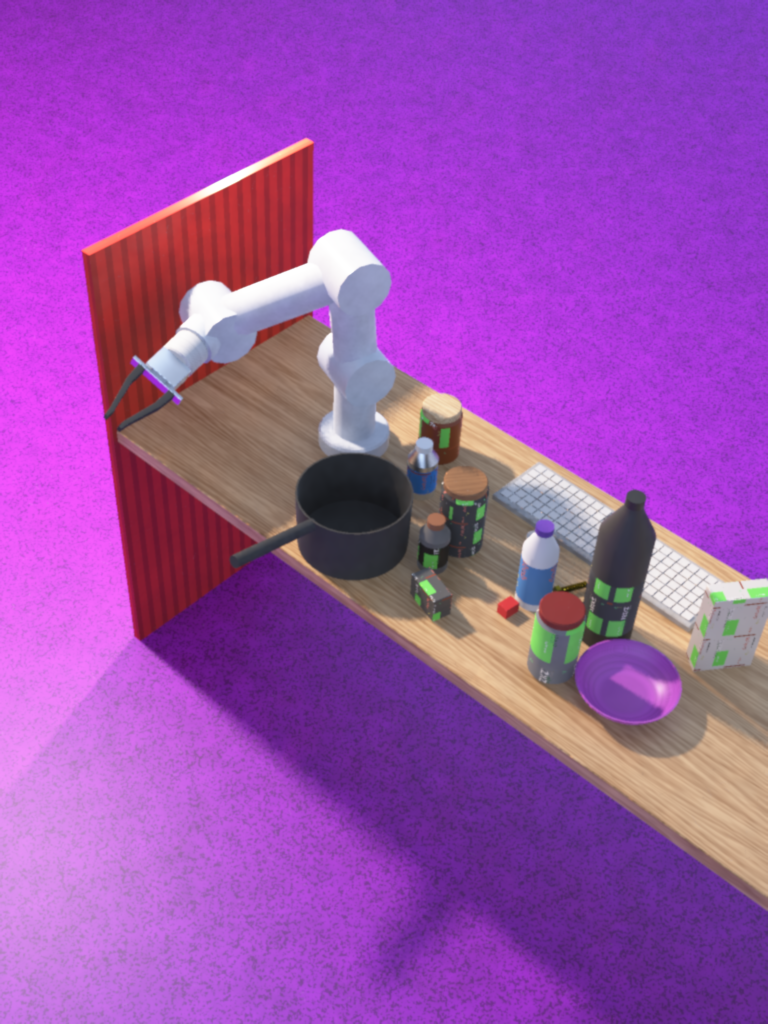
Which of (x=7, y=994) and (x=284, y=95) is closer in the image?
(x=7, y=994)

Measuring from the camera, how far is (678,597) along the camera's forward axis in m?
2.285

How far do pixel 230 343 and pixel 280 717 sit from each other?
34.10 inches

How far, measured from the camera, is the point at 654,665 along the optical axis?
2173 millimetres

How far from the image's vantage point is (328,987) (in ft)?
7.953

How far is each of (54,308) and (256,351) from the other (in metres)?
1.291

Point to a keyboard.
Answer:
(578, 534)

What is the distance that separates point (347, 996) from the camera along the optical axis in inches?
95.02

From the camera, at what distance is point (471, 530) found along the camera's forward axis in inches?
90.59

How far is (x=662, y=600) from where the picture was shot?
7.482ft

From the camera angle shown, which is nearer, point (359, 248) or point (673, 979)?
point (359, 248)

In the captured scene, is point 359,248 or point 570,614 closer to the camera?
point 570,614

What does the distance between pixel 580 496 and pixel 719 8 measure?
12.043 feet

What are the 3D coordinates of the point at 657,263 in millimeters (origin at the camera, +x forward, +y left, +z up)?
(4096, -824, 749)

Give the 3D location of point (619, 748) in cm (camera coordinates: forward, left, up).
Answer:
(208.0, -36.0, -36.2)

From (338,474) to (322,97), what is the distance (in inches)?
107.58

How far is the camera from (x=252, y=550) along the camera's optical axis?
215.4cm

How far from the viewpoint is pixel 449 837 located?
265.3 cm
